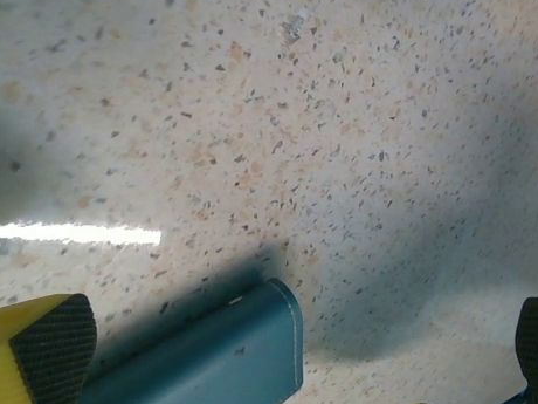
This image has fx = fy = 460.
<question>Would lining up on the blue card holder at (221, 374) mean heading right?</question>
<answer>no</answer>
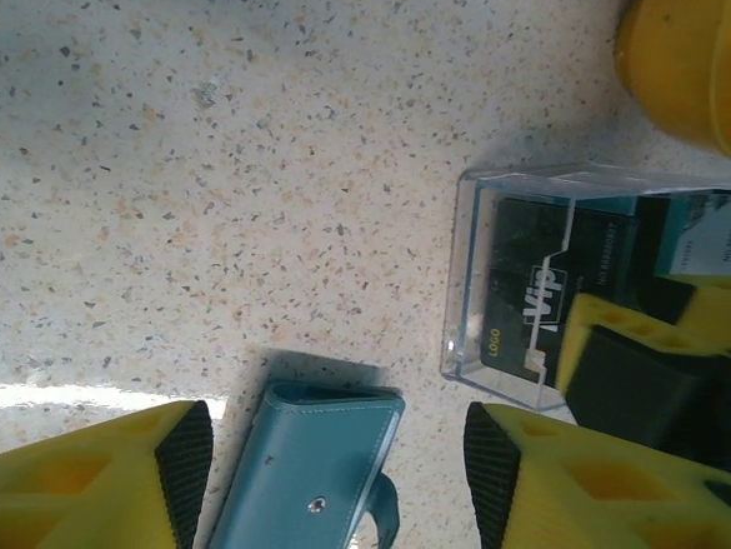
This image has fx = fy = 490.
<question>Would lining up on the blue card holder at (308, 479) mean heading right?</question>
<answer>no</answer>
